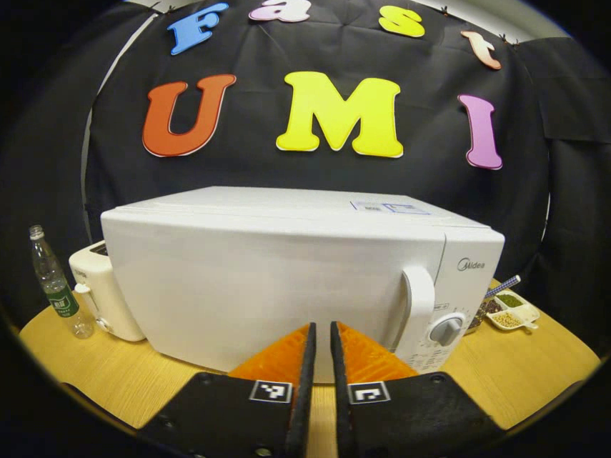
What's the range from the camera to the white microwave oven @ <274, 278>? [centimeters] 15.7
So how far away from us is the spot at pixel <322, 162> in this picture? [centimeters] 55.9
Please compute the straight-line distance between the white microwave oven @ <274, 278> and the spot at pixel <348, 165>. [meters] 0.480
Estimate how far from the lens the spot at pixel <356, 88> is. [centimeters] 50.5
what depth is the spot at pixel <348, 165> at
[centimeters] 56.0
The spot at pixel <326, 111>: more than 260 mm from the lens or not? yes
